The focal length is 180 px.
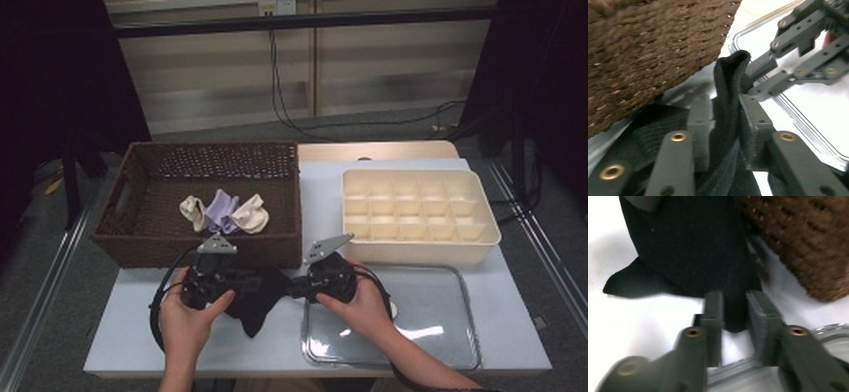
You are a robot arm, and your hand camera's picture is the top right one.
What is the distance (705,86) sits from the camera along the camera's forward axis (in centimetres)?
18.6

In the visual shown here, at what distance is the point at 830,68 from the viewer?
0.15 meters

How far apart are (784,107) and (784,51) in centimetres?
6.2

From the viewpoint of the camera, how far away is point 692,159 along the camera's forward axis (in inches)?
2.37

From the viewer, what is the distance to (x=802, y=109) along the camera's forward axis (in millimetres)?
206

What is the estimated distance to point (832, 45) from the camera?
0.482 feet

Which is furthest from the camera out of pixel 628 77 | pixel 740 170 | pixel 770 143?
pixel 740 170

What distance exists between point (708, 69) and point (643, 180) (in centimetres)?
14.8

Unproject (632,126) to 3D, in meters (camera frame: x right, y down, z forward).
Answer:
(-0.073, 0.024, 0.146)

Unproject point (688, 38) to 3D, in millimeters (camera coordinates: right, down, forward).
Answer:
(-22, -44, 130)

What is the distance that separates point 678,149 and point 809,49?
19.5 cm

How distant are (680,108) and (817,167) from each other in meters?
0.12

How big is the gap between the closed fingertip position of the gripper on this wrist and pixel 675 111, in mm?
59

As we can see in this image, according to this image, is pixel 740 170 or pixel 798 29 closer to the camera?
pixel 740 170

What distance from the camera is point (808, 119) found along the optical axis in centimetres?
20.1

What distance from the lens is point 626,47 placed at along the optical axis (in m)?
0.09

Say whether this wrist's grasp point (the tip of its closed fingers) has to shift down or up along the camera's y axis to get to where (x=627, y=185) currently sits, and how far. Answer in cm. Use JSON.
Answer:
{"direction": "down", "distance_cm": 1.9}

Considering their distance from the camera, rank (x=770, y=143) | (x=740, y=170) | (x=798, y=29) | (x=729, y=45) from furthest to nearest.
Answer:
(x=729, y=45) → (x=798, y=29) → (x=740, y=170) → (x=770, y=143)

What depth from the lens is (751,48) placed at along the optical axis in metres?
0.23

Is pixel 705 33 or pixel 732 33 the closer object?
pixel 705 33

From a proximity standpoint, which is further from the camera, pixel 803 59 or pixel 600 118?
pixel 803 59

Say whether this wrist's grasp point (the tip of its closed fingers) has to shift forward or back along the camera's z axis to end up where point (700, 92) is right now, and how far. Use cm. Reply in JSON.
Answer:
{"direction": "forward", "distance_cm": 6.8}

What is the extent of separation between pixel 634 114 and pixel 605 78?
6.4 cm

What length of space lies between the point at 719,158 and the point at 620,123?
0.11 meters

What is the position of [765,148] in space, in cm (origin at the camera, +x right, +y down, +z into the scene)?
(1.9, 2.1, 7.6)

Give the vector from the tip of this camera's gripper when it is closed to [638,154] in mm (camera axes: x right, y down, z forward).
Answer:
(-57, 31, 3)

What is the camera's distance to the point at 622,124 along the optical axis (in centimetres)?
14.8
